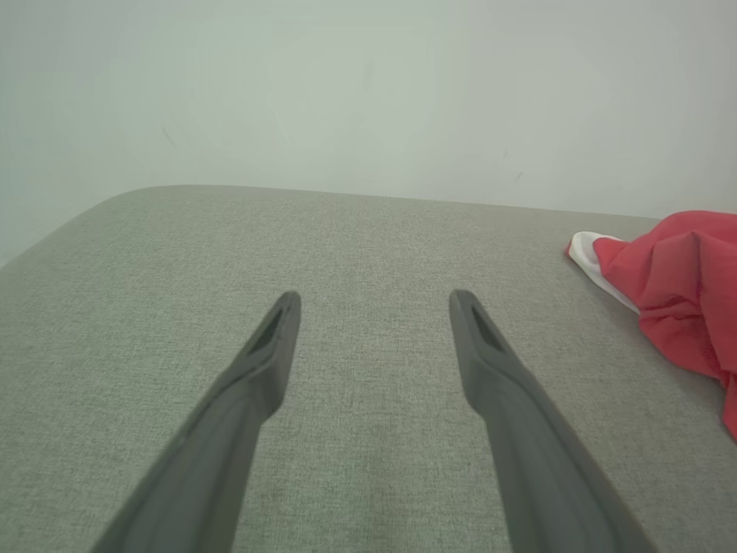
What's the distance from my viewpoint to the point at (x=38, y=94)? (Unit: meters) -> ~0.565 meters
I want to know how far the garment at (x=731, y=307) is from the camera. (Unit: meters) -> ~0.202 meters
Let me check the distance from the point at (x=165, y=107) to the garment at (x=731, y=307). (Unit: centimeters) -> ~70.2 centimeters
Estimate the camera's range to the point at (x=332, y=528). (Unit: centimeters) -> ~16.0 centimeters
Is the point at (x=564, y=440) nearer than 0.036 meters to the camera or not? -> nope
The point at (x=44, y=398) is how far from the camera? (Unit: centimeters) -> ~19.9 centimeters
